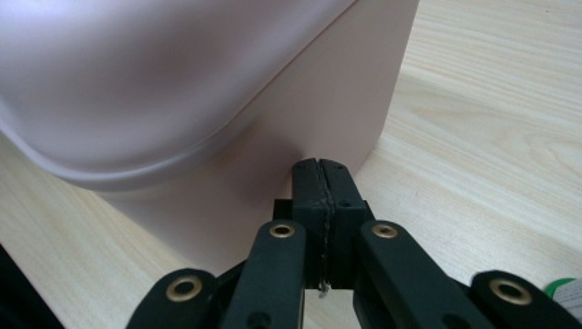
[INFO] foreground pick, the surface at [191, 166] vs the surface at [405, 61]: the surface at [191, 166]
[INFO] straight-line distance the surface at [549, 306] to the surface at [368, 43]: 87 mm
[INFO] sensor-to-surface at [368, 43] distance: 104 mm
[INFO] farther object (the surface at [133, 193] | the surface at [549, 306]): the surface at [133, 193]
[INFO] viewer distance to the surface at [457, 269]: 158 mm
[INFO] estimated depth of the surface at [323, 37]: 79 mm
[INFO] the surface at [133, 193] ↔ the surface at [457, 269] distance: 160 mm
